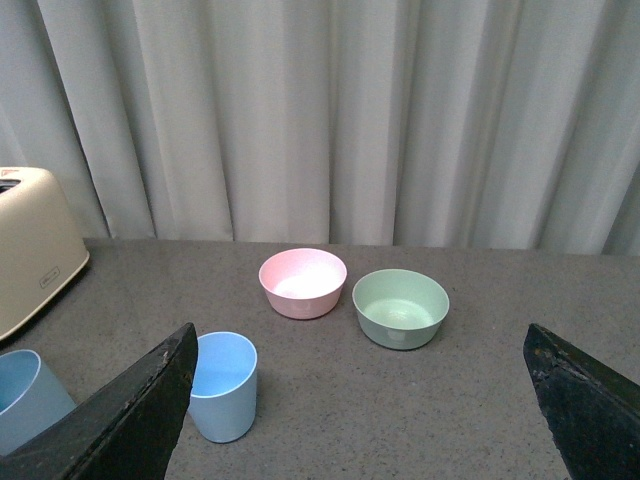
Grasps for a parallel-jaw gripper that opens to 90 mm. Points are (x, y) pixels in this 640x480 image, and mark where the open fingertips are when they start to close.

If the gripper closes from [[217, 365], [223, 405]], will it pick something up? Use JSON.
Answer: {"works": false, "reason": "misses"}

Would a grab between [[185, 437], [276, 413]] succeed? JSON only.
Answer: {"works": false, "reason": "slips"}

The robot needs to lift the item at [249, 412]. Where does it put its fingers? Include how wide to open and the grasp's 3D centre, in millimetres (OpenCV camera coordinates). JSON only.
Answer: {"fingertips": [[188, 420], [268, 399]], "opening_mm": 71, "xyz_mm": [-81, 146, 352]}

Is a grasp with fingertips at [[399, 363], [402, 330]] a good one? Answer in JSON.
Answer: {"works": true}

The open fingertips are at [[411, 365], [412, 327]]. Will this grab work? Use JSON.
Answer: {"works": true}

